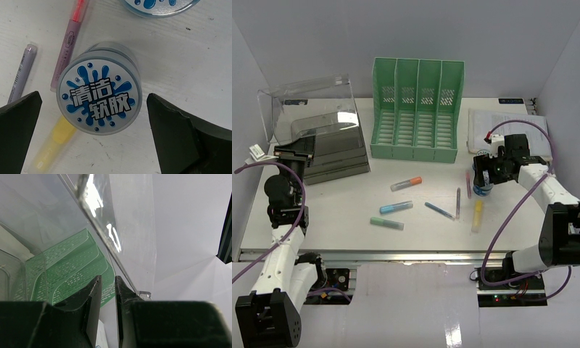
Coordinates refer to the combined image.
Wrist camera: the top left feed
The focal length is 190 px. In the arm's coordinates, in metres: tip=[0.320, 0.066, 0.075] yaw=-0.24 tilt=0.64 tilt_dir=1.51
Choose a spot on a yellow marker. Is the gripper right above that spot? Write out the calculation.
Yellow marker: pixel (50, 150)
Going straight down, the gripper lands at: (93, 96)
Offset right in the picture ≈ -0.064 m
Offset up in the picture ≈ -0.096 m
Picture right, in the arm's axes = (cos(yaw), sin(yaw)) = (cos(-0.24), sin(-0.24)) = (0.971, -0.238)
Picture up, in the arm's axes = (-sin(yaw), cos(yaw)) = (0.238, 0.971)
Move = offset right × picture right + offset up × picture up = -0.064 × (0.971, -0.238) + (-0.096) × (0.238, 0.971) = (-0.085, -0.078) m
Goal = tip + move = (0.320, 0.066) + (-0.085, -0.078) = (0.235, -0.012) m
Distance to move = √((-0.085)² + (-0.078)²) = 0.115 m
Lined up (within 0.02 m)? 0.115 ≥ 0.02, so no
